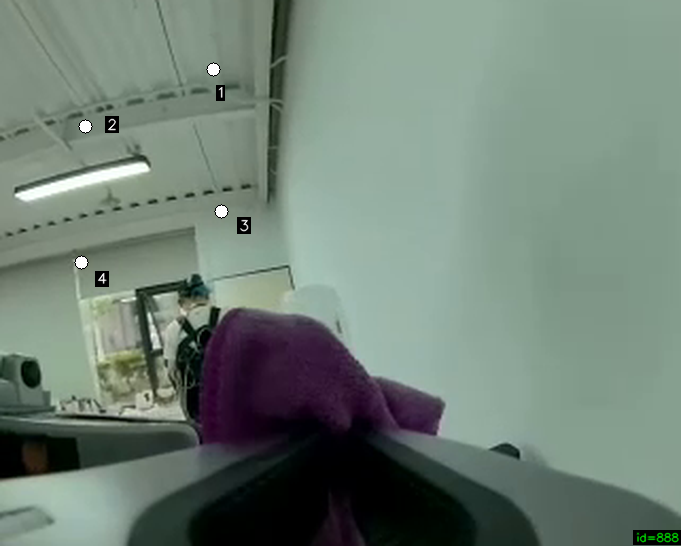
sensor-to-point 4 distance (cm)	365
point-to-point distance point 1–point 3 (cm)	225
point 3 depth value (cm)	399
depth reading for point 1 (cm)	191
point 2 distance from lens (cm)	191
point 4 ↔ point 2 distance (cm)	252
